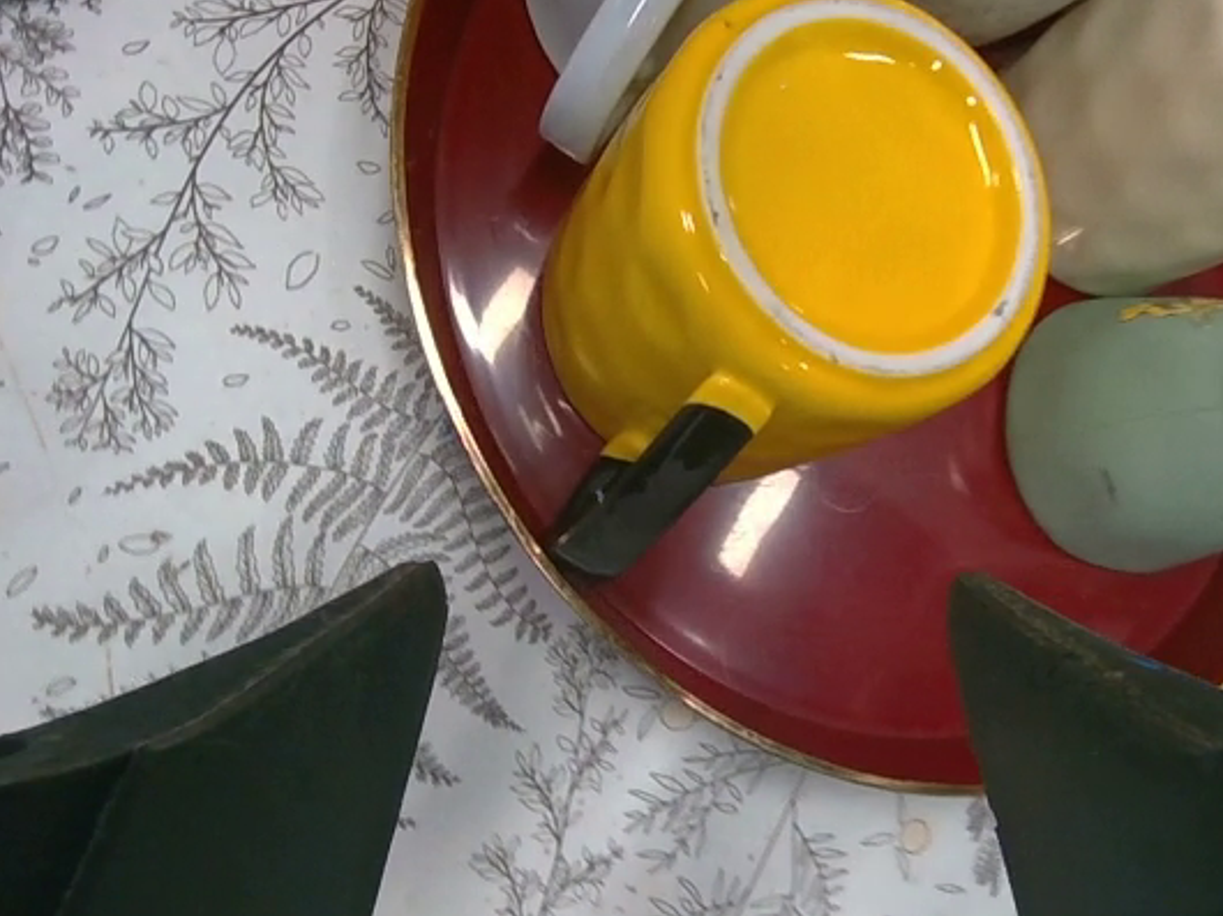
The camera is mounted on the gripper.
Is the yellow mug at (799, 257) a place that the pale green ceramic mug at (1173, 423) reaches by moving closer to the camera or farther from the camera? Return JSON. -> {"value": "closer"}
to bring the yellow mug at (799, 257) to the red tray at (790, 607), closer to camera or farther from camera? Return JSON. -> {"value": "farther"}
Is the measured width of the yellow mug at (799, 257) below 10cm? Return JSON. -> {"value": true}
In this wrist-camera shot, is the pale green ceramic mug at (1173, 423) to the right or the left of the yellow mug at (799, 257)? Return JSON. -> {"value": "right"}
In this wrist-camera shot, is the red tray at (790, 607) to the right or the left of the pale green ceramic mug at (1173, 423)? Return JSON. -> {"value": "left"}
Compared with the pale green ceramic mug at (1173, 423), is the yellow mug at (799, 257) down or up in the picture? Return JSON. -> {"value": "up"}
